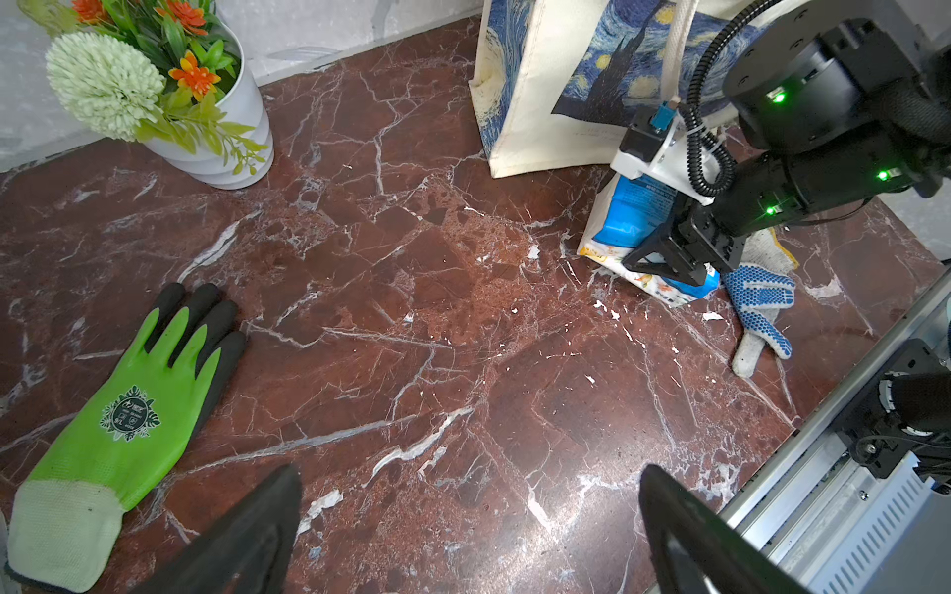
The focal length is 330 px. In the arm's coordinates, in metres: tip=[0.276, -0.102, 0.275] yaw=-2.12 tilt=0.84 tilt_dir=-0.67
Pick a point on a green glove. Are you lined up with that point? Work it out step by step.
Green glove: at (130, 402)
Where the gripper would land, going straight down: (440, 446)
Gap right in the image ≈ -0.281 m
Gap up in the image ≈ 0.037 m
Image right, in the arm's axes = (cos(yaw), sin(yaw)) = (cos(-2.12), sin(-2.12)) = (-0.522, -0.853)
Image up, in the arm's axes = (-sin(yaw), cos(yaw)) = (0.853, -0.522)
Move = gap right × image right + gap up × image up = -0.281 × (-0.522, -0.853) + 0.037 × (0.853, -0.522) = (0.178, 0.220) m
New position = tip + move = (0.276, -0.102) + (0.178, 0.220) = (0.454, 0.118) m
Length of the move = √(0.178² + 0.220²) = 0.283 m
Lined up (within 0.02 m)? 0.283 ≥ 0.02, so no
